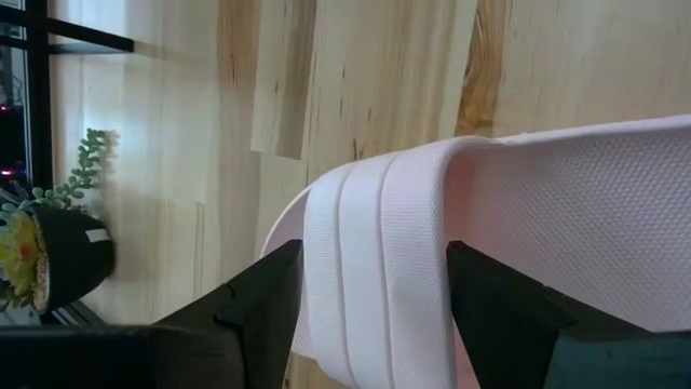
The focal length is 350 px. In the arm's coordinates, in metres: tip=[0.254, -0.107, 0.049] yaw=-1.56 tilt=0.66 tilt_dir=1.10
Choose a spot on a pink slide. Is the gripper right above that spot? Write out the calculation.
Pink slide: at (565, 200)
Going straight down, the gripper lands at: (390, 254)
Error right in the image: about 0.046 m
Error up in the image: about 0.017 m
Image right, in the arm's axes = (cos(yaw), sin(yaw)) = (cos(-1.56), sin(-1.56)) = (0.011, -1.000)
Image up, in the arm's axes = (-sin(yaw), cos(yaw)) = (1.000, 0.011)
Move = error right * image right + error up * image up = 0.046 * (0.011, -1.000) + 0.017 * (1.000, 0.011) = (0.018, -0.046) m
New position = tip + move = (0.254, -0.107) + (0.018, -0.046) = (0.272, -0.153) m
Distance to move = sqrt(0.018^2 + (-0.046)^2) = 0.049 m
Lined up (within 0.02 m)? 0.049 >= 0.02, so no
